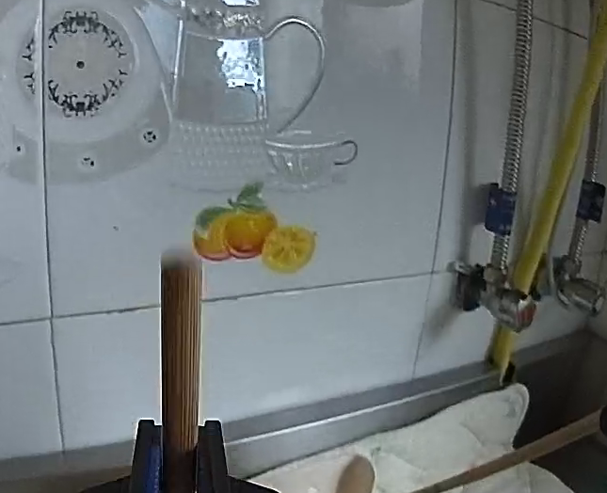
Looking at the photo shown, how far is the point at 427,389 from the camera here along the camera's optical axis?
54.5 cm

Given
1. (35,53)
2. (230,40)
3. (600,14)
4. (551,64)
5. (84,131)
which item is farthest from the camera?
(551,64)

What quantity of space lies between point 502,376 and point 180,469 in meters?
0.561

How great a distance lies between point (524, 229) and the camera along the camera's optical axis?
0.585 m

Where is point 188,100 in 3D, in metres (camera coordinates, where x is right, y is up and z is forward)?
(-0.072, 0.096, 0.366)

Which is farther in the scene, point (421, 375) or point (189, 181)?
point (421, 375)

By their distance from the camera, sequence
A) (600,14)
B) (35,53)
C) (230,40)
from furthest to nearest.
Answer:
(600,14) > (230,40) > (35,53)

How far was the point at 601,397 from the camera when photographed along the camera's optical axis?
0.684m

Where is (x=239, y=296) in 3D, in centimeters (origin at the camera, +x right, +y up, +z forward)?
(-4.7, -3.7, 42.8)

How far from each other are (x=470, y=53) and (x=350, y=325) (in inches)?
10.34

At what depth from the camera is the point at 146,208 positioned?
37.0 cm

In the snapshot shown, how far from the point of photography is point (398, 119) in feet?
1.511

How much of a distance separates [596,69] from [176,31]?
37.2cm

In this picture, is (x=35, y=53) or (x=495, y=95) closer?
(x=35, y=53)

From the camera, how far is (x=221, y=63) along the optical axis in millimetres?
371

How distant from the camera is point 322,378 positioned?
19.48 inches

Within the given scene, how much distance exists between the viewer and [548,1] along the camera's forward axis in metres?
0.528

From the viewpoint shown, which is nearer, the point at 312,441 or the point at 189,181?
the point at 189,181

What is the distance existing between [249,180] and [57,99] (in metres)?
0.144

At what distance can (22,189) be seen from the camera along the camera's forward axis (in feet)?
1.060

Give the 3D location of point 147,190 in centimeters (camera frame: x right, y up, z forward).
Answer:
(-10.1, 3.7, 36.7)

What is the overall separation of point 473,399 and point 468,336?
0.065m

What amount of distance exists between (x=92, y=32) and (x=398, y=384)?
0.407m
